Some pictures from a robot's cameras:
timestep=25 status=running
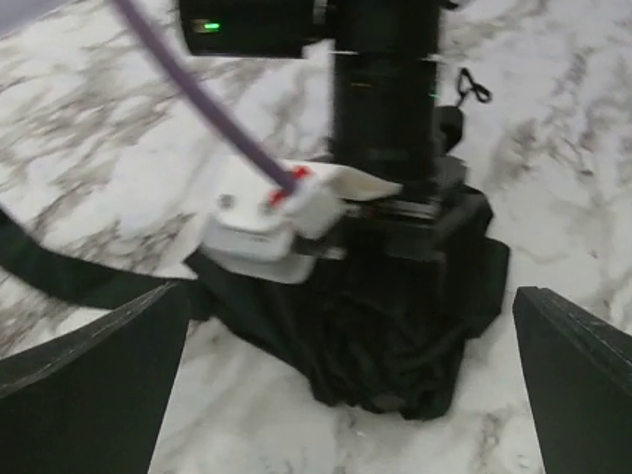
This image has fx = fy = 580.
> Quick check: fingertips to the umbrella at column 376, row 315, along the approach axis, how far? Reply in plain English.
Measured along the approach axis, the fingertips are short of the umbrella at column 376, row 315 by 8.0 cm.
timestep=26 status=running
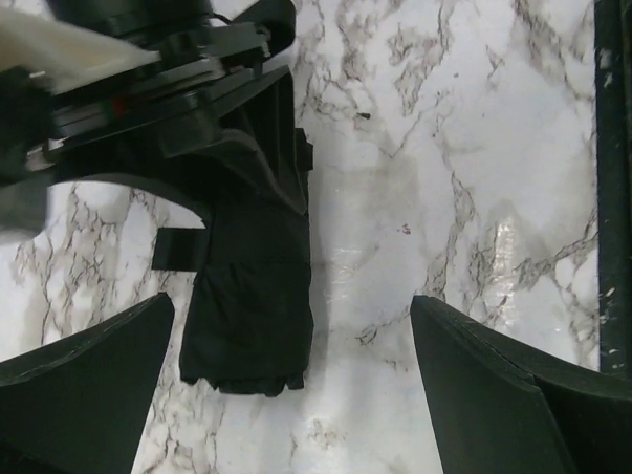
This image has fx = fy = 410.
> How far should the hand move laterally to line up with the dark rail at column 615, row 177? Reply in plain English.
The lateral move that lines the hand up with the dark rail at column 615, row 177 is 18.6 cm right.
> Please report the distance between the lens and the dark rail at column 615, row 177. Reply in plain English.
The distance from the camera to the dark rail at column 615, row 177 is 23.9 cm.
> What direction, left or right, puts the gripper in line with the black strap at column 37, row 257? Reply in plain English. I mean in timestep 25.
For alignment with the black strap at column 37, row 257, the direction of travel is left.
